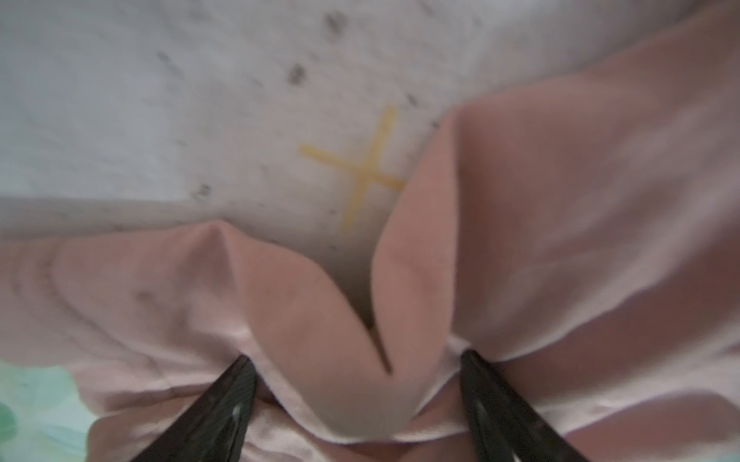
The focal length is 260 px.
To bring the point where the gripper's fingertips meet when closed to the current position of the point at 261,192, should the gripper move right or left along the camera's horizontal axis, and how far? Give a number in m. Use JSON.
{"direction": "left", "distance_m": 0.024}

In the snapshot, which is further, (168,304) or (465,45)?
(168,304)

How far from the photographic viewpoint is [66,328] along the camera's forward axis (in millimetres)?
78

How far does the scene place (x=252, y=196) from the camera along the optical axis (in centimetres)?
6.4

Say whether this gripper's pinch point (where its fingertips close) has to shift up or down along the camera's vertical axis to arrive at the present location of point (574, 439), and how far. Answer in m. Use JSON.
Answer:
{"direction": "down", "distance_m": 0.023}

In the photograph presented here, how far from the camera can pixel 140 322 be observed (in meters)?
0.077

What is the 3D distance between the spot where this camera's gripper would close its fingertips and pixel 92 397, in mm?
98

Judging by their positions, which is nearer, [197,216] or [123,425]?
[197,216]

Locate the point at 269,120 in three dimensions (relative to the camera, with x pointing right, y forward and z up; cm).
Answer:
(-2.0, 5.6, 2.1)

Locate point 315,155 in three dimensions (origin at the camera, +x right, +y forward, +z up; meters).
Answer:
(-0.011, 0.060, 0.015)

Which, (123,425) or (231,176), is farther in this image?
(123,425)

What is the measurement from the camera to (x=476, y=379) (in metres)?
0.083

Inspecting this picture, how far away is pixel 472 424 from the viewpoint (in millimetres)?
88

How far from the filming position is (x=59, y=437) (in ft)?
0.367

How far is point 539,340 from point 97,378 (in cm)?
14.6

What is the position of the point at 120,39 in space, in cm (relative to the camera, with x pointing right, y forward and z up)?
(-4.5, 4.8, 3.2)

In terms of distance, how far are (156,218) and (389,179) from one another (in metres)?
0.059

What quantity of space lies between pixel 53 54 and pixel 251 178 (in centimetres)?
4.0

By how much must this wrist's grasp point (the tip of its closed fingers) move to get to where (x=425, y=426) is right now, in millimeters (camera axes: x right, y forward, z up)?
(23, -3, -16)

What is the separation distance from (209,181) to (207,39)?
0.027 meters

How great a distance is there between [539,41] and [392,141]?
33 millimetres

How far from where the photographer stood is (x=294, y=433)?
0.092m

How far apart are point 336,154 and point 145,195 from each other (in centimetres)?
4.7

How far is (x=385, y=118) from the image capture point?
0.187 feet

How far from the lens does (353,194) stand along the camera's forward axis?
0.065 m
